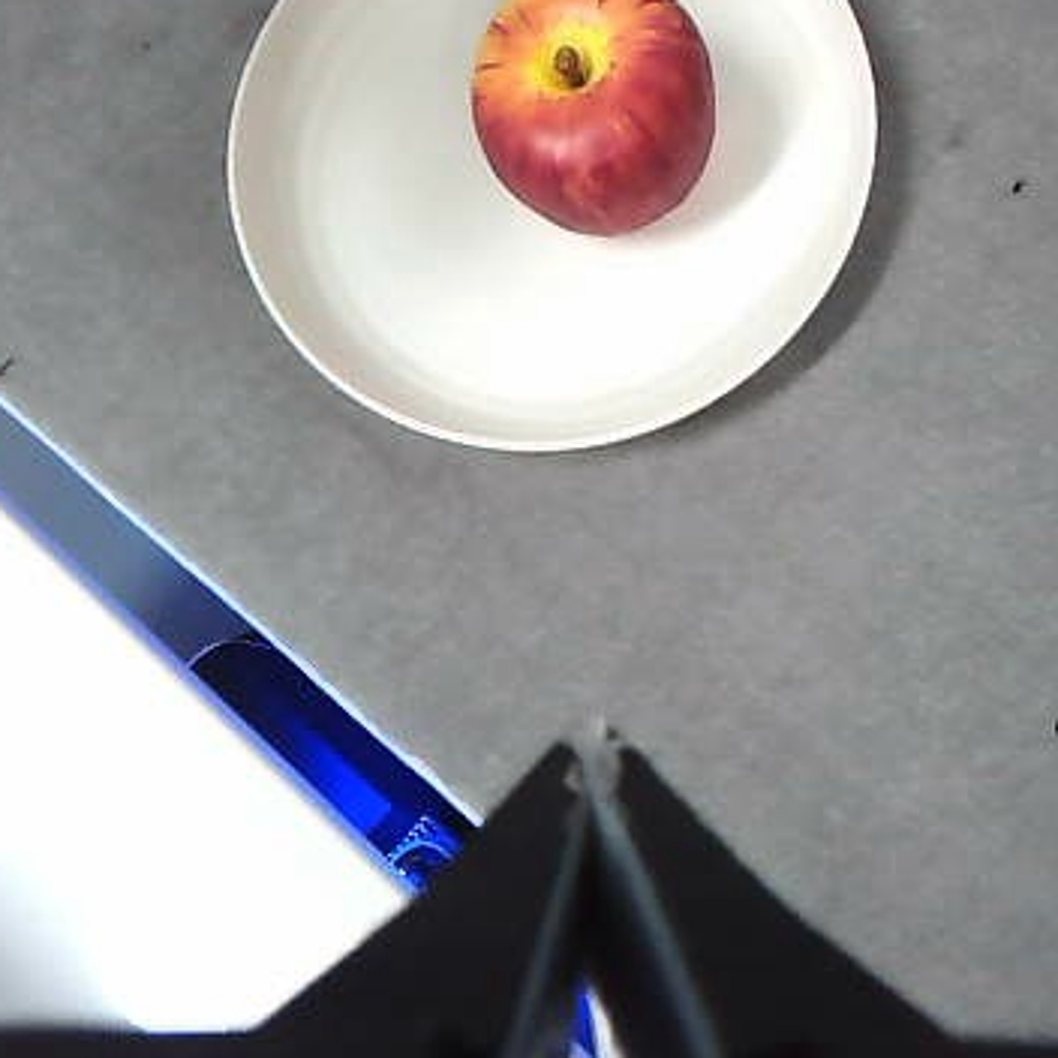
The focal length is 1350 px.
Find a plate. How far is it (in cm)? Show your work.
Position in the image: (485, 326)
Opposite edges: (229, 148), (873, 148)
Size in pixels = 873 - 229 = 644 px
Real size ≈ 20.3 cm
Distance = focal length × real size / size in pixels = 1350 × 20.3 / 644 = 42.6 cm
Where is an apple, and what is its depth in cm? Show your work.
Position in the image: (593, 91)
Opposite edges: (473, 97), (713, 97)
Size in pixels = 713 - 473 = 240 px
Real size ≈ 6.8 cm
Distance = focal length × real size / size in pixels = 1350 × 6.8 / 240 = 38.2 cm
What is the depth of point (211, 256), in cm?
44.5
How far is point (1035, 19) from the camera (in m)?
0.433
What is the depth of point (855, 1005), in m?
0.083
